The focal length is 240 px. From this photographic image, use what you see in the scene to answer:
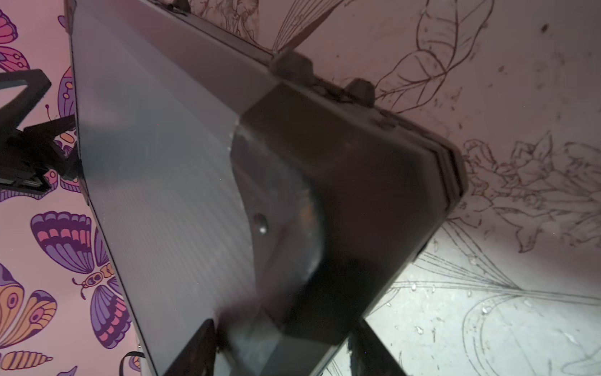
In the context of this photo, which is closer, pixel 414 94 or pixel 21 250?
pixel 414 94

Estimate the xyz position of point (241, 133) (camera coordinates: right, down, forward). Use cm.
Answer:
(-1.7, -1.4, 6.9)

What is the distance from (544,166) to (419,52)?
0.07 metres

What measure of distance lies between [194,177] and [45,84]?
0.754ft

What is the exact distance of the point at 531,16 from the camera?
0.346ft

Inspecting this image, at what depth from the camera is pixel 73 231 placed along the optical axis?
48.2 centimetres

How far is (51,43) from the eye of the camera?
44.6 cm

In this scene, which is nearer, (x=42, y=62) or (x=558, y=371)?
(x=558, y=371)

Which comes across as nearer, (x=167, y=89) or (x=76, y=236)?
(x=167, y=89)

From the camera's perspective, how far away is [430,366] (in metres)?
0.14

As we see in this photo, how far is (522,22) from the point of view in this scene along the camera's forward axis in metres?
0.11

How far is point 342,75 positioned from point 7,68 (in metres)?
0.62

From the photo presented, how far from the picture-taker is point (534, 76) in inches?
4.19

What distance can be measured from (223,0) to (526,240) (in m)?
0.27

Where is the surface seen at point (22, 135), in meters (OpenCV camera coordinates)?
(-0.311, -0.054, 0.249)

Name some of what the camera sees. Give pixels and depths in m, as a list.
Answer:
- large grey case (167, 169): 0.105 m

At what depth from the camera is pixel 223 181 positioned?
77 mm

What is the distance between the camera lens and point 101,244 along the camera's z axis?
1.710 feet
